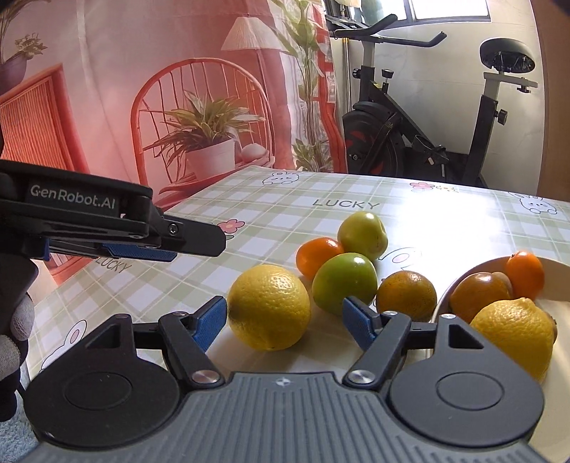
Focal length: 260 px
The vector from the orange at pixel column 406, row 295 to the big yellow citrus at pixel column 269, row 306 has a length of 8cm.
The big yellow citrus at pixel column 269, row 306 has a depth from the camera of 15cm.
Taking depth into account, pixel column 361, row 96 and the mandarin at pixel column 317, row 256 are 113cm apart.
